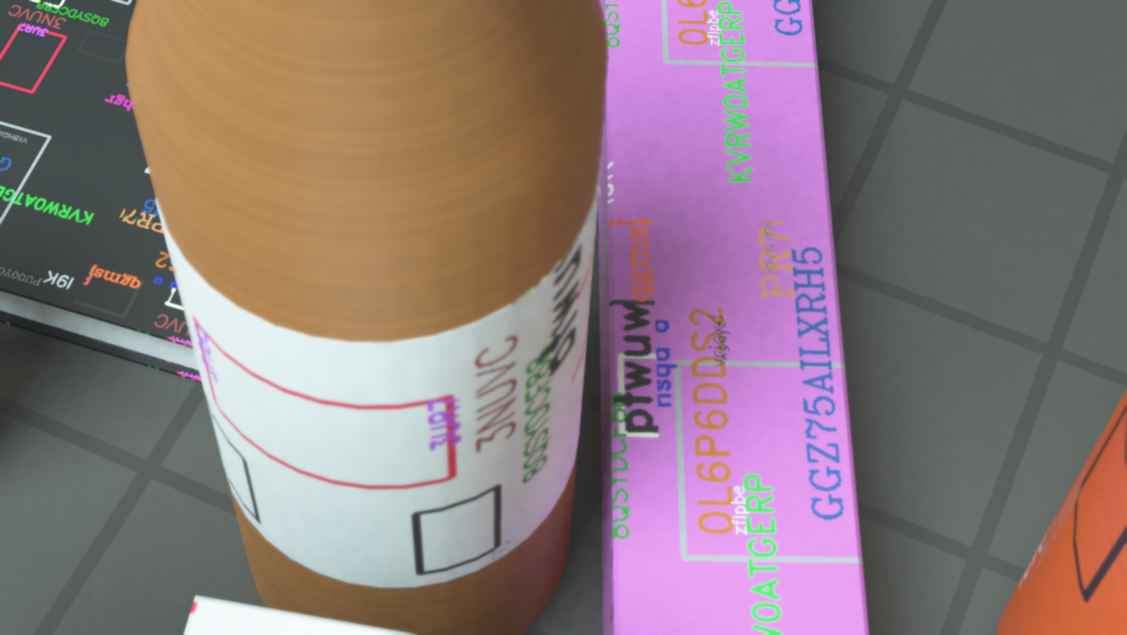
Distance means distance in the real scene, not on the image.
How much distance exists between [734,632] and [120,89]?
17.3cm

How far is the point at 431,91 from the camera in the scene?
0.213 metres

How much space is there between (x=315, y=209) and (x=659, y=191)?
0.143 metres

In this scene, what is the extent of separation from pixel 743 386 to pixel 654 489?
1.02 inches

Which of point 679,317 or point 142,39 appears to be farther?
point 679,317

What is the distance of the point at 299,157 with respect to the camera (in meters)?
0.217

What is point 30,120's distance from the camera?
386 millimetres

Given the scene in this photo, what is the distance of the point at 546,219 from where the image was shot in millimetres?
237

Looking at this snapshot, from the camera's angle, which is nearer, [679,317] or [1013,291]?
[679,317]

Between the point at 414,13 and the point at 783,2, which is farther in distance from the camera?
the point at 783,2

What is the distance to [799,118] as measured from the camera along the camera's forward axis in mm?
366

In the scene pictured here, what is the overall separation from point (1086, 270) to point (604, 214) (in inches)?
4.01

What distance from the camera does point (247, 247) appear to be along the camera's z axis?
0.230m

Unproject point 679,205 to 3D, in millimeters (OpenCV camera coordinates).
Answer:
(21, -21, 354)

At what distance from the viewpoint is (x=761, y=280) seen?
34.6 cm

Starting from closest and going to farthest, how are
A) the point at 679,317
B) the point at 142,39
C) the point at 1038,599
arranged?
the point at 142,39 < the point at 1038,599 < the point at 679,317

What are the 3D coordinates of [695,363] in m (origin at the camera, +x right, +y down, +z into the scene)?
(0.023, 0.008, 0.336)

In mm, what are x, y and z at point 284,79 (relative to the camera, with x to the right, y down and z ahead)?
(-31, -26, 211)

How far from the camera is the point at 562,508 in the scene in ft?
1.057

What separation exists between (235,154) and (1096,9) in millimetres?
267

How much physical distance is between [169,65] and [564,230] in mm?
54

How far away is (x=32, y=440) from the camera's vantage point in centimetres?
36.3

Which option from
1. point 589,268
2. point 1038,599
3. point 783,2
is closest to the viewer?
point 589,268
